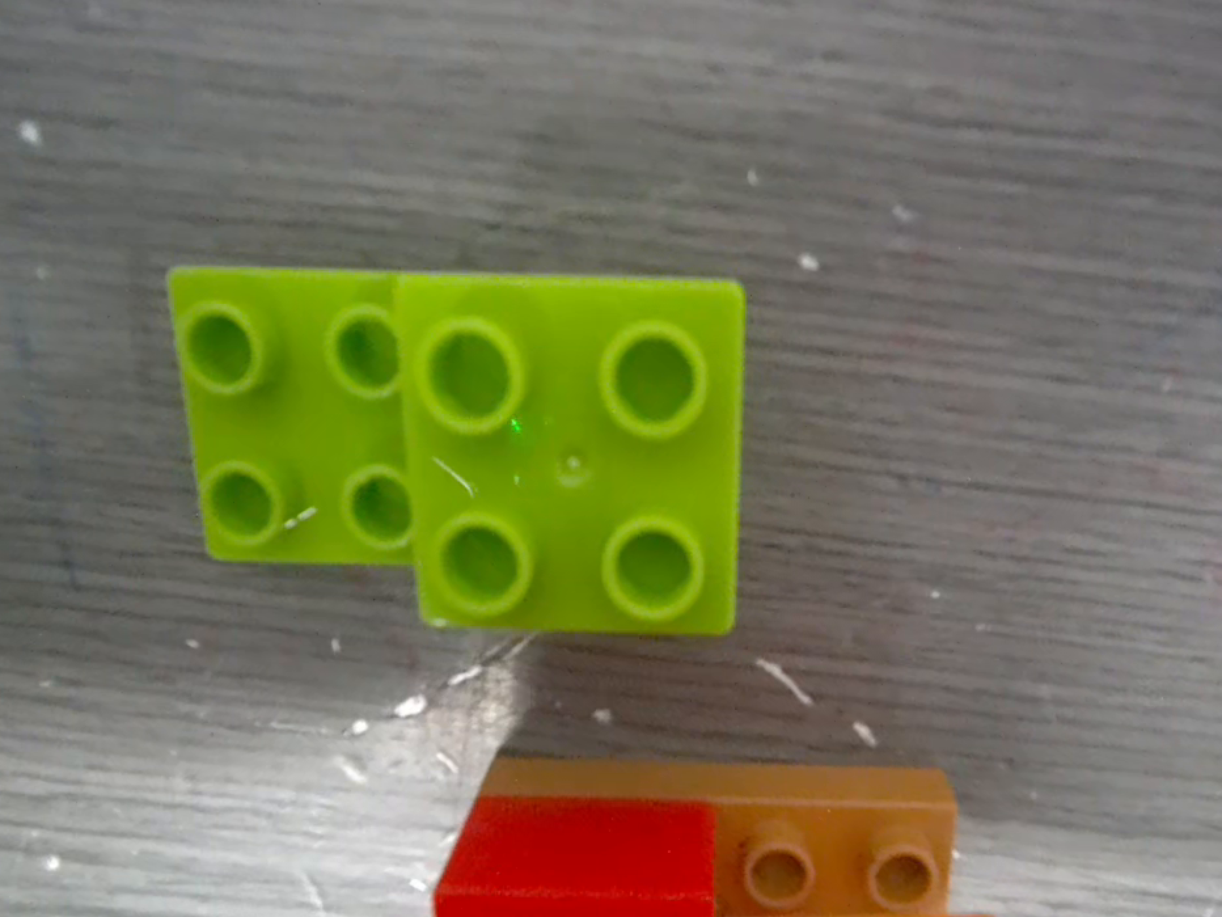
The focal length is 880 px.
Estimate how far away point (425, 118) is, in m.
0.098
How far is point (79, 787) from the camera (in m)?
0.125
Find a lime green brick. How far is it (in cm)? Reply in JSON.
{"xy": [575, 388], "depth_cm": 7.7}
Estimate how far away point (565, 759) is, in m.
0.120
